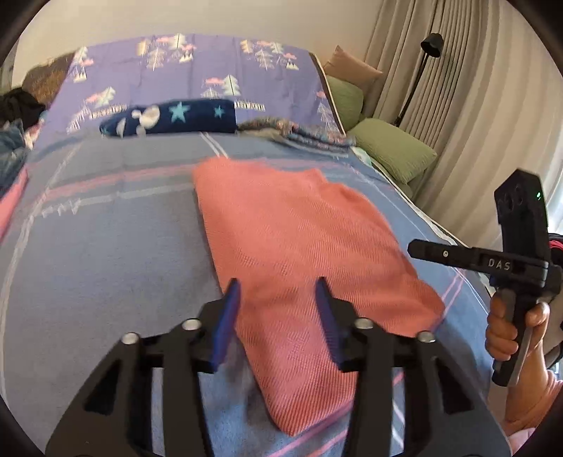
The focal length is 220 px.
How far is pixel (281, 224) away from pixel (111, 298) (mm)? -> ~152 mm
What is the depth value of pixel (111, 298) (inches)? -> ~4.5 in
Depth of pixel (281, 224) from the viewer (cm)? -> ~18.5 cm
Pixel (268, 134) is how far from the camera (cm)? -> ~45.7 cm
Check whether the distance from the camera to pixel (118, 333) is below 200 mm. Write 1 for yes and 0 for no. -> 1
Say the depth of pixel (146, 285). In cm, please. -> ~13.5 cm
